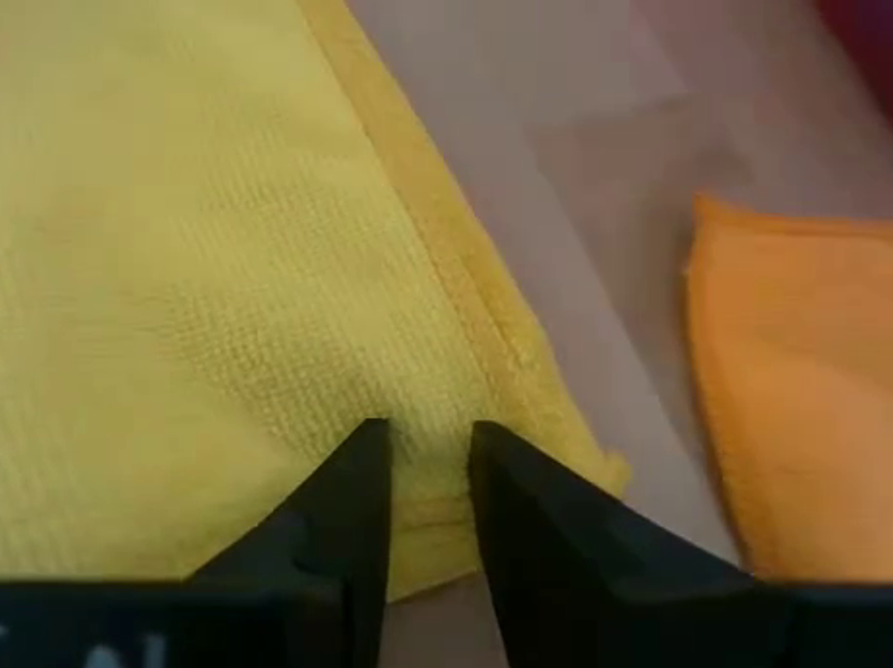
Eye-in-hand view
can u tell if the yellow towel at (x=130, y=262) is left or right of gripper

Left.

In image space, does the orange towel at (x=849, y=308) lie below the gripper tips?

No.

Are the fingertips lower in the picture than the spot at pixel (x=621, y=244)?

Yes.

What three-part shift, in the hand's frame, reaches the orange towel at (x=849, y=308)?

86 mm to the right; 18 mm up; 28 mm forward.

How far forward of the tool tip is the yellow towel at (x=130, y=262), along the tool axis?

19 mm.

